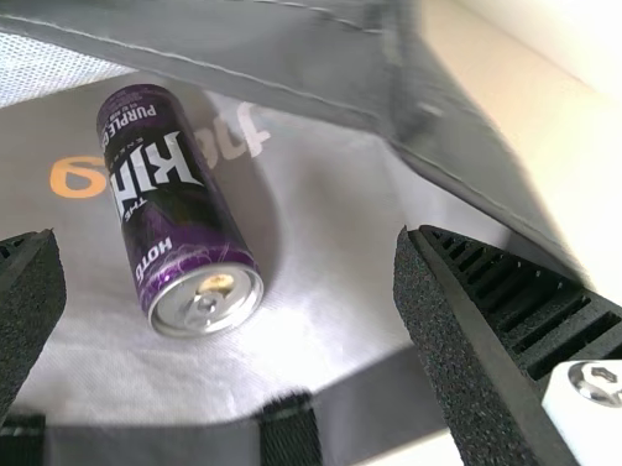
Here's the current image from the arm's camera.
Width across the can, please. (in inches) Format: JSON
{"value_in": 2.1}

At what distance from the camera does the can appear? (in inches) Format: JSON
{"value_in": 9.5}

